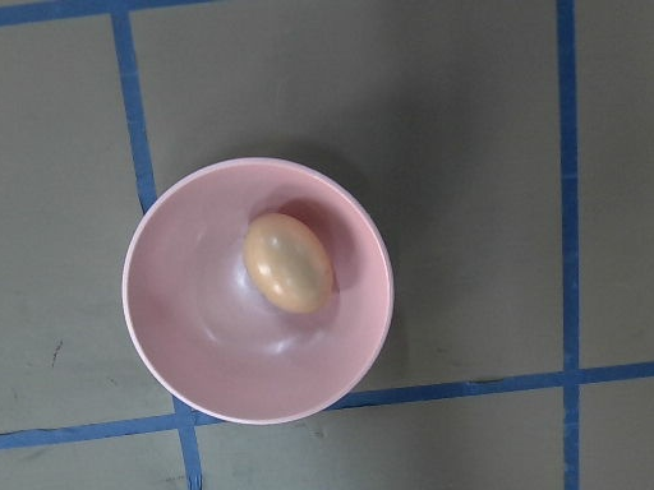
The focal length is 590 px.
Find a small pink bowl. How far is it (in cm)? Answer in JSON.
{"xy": [249, 363], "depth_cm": 33.8}
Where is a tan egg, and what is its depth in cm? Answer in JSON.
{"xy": [289, 267], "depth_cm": 31.0}
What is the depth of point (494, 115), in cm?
33.2
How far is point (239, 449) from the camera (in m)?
0.372
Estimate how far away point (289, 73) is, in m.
0.325
